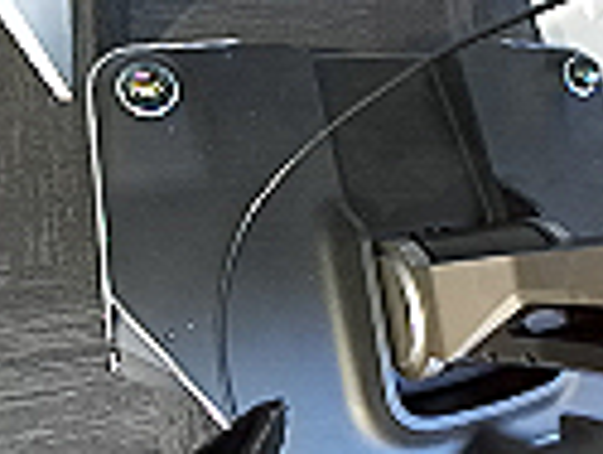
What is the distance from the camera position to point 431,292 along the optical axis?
32.0 cm

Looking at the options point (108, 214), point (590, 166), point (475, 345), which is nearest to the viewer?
point (475, 345)

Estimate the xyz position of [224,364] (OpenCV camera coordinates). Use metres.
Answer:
(-0.066, 0.119, 0.378)

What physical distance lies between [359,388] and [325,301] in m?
0.084

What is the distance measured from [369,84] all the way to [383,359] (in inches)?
13.23

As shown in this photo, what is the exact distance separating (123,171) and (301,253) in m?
0.177

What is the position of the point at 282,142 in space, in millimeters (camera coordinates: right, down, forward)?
(-19, -86, 446)

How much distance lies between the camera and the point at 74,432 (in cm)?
61.7

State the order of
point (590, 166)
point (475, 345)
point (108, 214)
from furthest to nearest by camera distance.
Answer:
point (590, 166)
point (108, 214)
point (475, 345)

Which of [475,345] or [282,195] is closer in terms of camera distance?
[475,345]

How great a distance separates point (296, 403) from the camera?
379 millimetres

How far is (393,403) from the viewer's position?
371mm

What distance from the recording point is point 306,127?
457mm

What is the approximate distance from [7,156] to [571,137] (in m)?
0.769

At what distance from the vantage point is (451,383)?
448 millimetres

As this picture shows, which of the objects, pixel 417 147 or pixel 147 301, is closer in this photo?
pixel 147 301

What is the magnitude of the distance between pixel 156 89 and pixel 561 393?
0.515 metres

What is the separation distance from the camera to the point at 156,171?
410 millimetres

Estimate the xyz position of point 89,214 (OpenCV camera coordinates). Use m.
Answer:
(-0.307, -0.017, 0.656)

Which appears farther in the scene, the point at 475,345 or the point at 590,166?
the point at 590,166

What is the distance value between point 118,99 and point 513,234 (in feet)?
1.266

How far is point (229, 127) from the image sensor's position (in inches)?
17.24

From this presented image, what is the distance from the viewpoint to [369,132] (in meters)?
0.510
